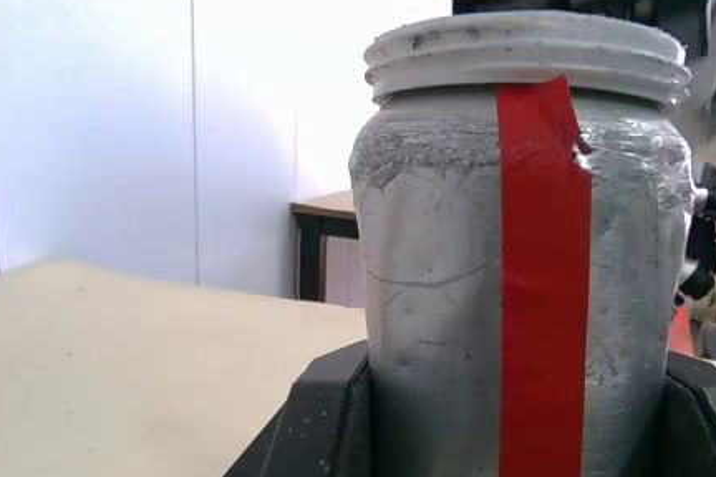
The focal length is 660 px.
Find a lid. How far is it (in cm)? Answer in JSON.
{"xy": [609, 55], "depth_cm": 7.0}
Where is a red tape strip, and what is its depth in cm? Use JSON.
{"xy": [546, 184], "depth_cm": 6.8}
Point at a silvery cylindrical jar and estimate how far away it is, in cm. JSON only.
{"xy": [423, 164], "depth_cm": 7.1}
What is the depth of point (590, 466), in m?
0.075
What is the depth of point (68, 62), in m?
0.797
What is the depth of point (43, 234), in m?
0.800
